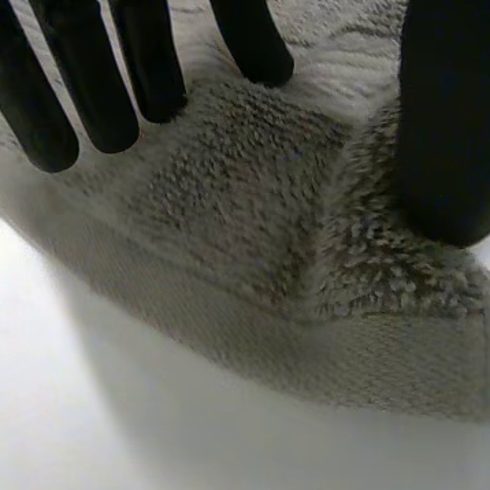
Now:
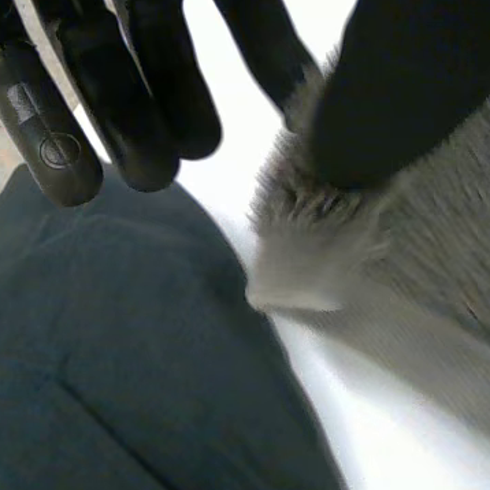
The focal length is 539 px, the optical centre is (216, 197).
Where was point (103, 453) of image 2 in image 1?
out of view
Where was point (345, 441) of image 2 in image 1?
out of view
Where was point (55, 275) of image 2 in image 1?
out of view
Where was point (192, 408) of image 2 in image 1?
out of view
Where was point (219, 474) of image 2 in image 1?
out of view
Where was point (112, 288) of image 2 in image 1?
out of view
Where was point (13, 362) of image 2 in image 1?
out of view
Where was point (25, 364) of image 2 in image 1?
out of view
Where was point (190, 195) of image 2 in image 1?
out of view
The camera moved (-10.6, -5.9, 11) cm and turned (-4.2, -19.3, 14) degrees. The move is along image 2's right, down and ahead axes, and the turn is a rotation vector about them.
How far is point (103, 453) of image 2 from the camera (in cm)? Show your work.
Same point in image 1: out of view, so can't triangulate
Estimated depth ≈ 18.5 cm
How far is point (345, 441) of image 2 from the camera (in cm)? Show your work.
Same point in image 1: out of view, so can't triangulate
Estimated depth ≈ 15.7 cm
